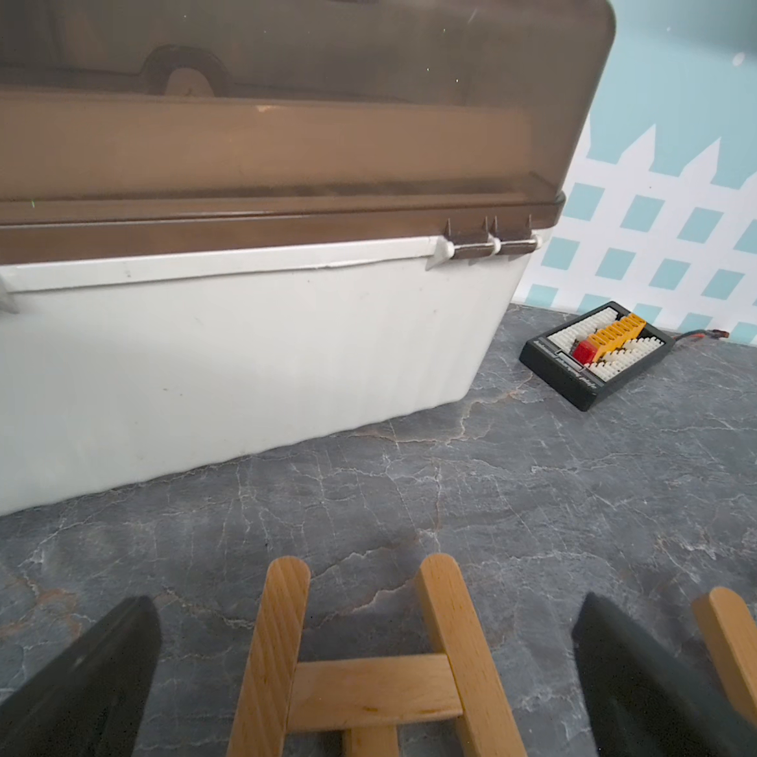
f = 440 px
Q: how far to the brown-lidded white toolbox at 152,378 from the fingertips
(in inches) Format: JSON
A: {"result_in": 5.3}
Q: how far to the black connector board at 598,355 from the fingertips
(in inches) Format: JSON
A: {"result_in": 12.7}
